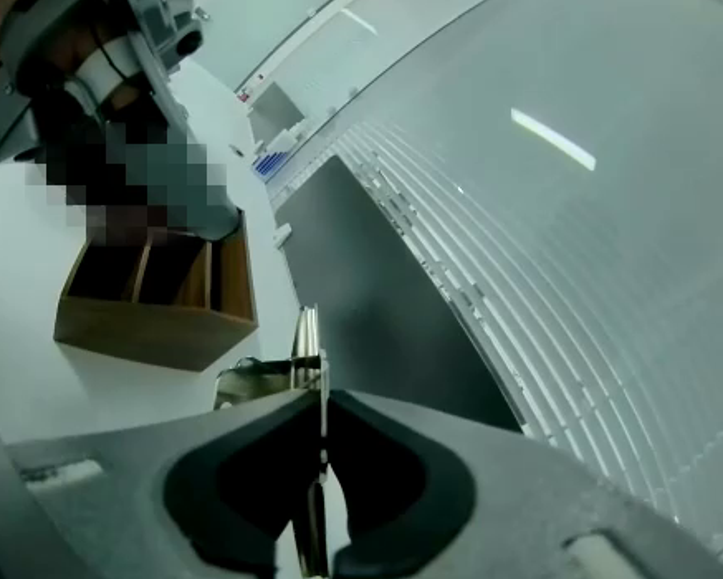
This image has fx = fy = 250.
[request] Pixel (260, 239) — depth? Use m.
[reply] Somewhere near 0.545 m.
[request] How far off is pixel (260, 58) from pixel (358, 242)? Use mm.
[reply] Approximately 2726 mm.
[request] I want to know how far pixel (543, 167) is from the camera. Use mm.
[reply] 350 mm.
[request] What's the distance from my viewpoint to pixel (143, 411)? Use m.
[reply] It's 0.177 m away.
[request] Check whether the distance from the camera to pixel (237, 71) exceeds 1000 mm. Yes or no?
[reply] Yes
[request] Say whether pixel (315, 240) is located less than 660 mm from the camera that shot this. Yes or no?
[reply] Yes
